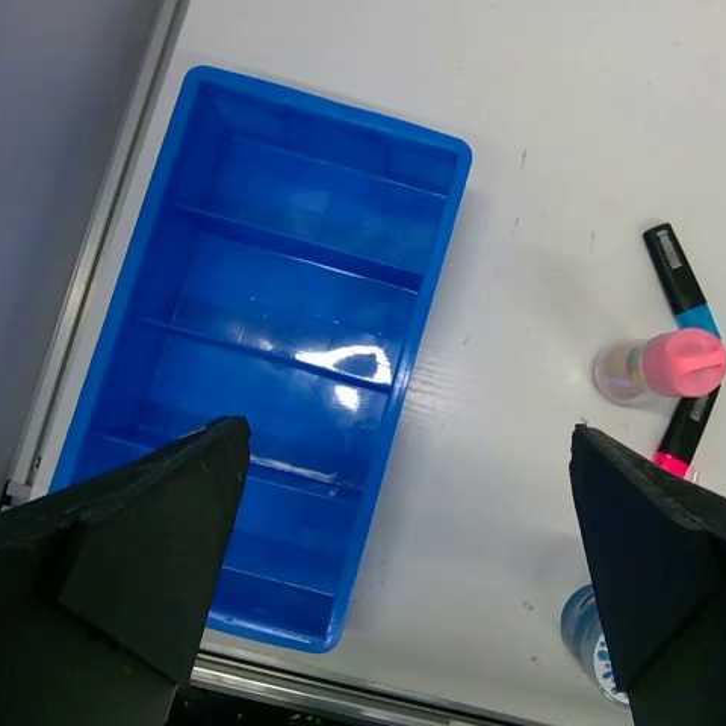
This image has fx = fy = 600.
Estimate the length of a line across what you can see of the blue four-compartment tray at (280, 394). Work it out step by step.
Actual size ≈ 19.6 cm
Edges: (106, 317), (402, 402)
Apparent size = √((402 − 106)² + (402 − 317)²) = 308 px
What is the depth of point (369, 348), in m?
0.465
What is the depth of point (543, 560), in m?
0.463
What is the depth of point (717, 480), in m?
0.476
